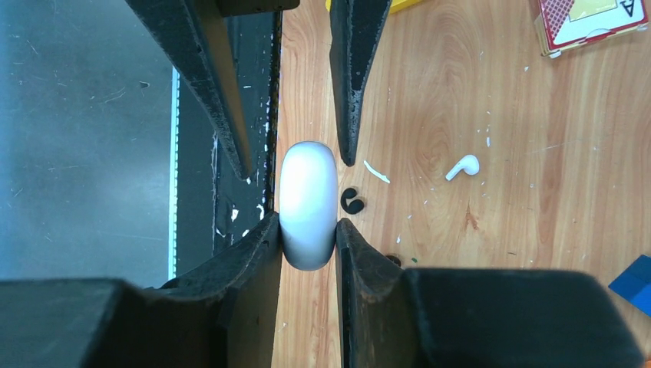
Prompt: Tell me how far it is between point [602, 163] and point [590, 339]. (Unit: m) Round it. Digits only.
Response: 0.33

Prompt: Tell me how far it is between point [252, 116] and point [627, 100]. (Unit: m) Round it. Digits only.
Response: 0.34

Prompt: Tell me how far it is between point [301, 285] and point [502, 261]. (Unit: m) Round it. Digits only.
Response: 0.20

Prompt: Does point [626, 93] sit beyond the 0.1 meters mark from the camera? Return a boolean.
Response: true

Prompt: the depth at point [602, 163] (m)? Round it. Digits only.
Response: 0.28

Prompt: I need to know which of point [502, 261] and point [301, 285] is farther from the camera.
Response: point [301, 285]

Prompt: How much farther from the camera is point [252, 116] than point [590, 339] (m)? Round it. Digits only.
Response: 0.34

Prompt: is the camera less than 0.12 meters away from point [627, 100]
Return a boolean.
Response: false

